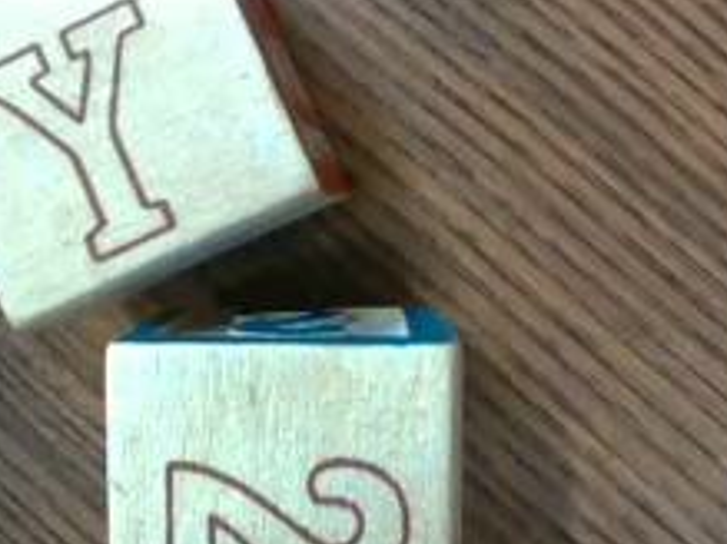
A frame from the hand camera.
### What's the distance from my viewpoint to the surface at 725,137 in meters?
About 0.115 meters

### What's the distance from my viewpoint to the surface at 625,174 in meters?
About 0.116 meters

### What's the distance from my viewpoint to the surface at 293,376 in meters?
About 0.088 meters

